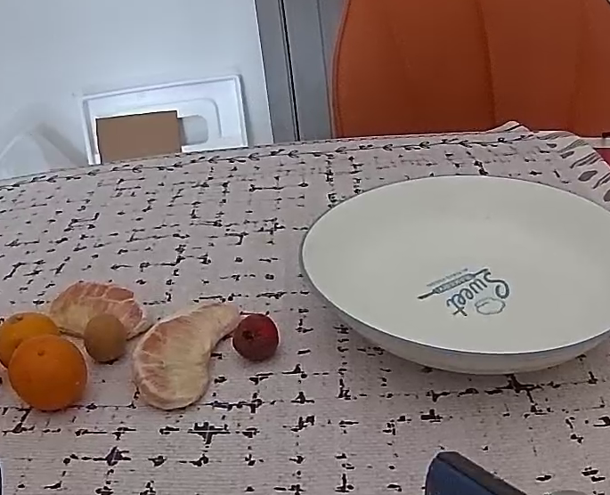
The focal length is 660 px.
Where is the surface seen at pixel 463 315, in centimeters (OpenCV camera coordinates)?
(9.0, 3.7, 36.5)

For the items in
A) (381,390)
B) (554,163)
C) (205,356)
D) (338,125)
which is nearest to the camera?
(381,390)

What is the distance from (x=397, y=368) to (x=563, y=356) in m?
0.088

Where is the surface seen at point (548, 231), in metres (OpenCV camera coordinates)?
(0.159, -0.012, 0.413)

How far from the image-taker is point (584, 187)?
1.645ft

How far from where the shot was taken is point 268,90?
179.1cm

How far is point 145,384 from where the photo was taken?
1.047ft

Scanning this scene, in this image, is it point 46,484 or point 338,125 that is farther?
point 338,125

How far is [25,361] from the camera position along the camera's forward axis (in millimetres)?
311

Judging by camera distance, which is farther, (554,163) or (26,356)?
(554,163)

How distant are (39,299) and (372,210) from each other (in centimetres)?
22.8

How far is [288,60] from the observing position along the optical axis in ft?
5.751

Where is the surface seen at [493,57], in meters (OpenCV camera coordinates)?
(0.267, -0.264, 0.874)

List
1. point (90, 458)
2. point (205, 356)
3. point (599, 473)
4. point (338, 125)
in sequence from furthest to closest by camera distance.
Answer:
1. point (338, 125)
2. point (205, 356)
3. point (90, 458)
4. point (599, 473)

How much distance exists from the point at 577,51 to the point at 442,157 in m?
0.413

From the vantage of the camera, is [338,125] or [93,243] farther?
[338,125]

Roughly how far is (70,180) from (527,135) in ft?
1.484

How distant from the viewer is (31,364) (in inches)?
12.22

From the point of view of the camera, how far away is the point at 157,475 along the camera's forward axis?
27.9 cm

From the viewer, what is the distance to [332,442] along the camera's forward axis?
292 mm

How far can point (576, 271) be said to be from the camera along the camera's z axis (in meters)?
0.380

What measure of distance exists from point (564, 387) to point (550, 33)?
0.685m

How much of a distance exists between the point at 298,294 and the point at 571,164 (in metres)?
0.286
